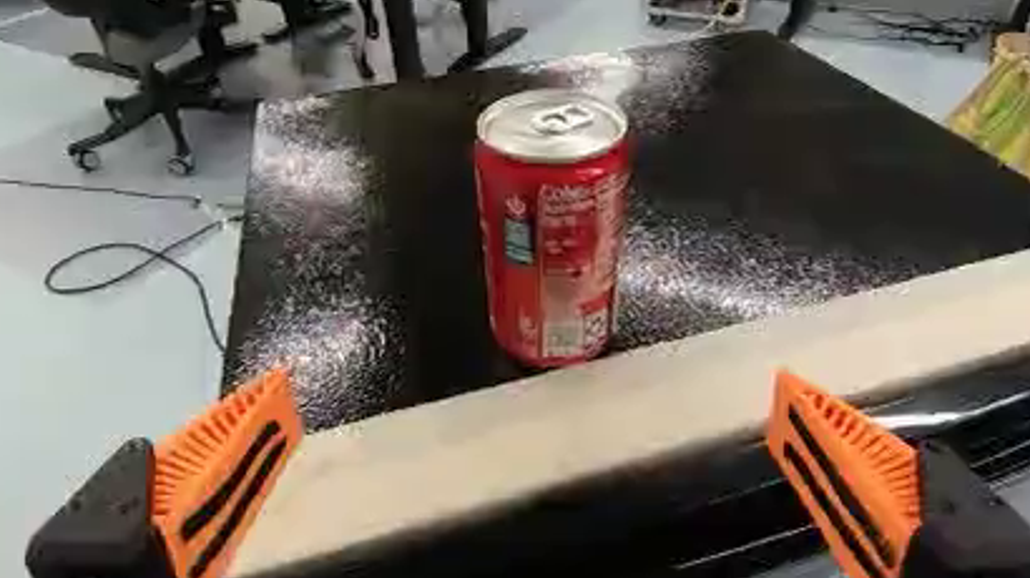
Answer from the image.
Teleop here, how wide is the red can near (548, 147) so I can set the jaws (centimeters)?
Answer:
About 5.1 centimeters, judging by the image.
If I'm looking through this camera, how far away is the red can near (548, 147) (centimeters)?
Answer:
It's roughly 20.4 centimeters from the lens.
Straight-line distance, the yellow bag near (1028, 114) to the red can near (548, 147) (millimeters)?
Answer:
Around 2203 millimeters.
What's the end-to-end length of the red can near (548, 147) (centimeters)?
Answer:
Around 11.2 centimeters, longest side.
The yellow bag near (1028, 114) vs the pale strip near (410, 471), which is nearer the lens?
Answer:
That would be the pale strip.
